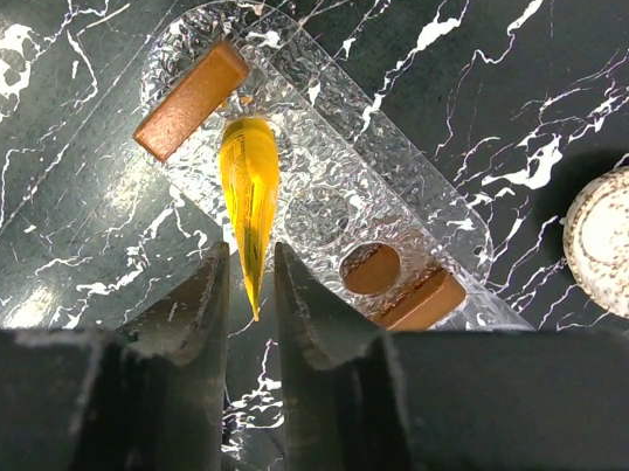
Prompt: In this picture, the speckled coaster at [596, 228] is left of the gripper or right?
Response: right

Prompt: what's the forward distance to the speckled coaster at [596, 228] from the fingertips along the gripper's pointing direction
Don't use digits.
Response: eleven centimetres

